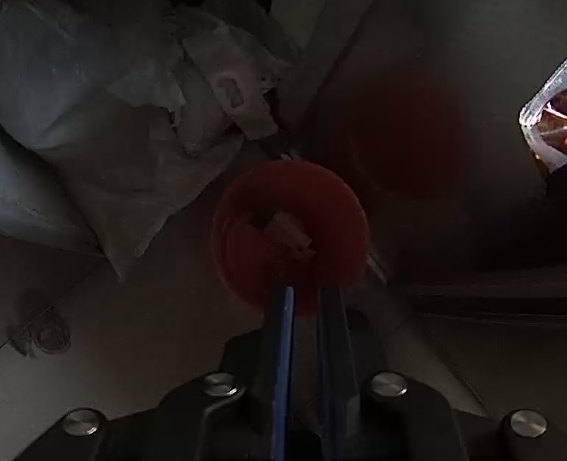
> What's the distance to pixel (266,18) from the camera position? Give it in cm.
50.1 cm
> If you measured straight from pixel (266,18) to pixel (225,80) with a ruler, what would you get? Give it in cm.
10.8 cm
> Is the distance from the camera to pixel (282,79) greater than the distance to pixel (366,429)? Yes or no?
yes
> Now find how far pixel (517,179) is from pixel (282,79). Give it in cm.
35.6 cm
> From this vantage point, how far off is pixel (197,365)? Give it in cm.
80.8 cm
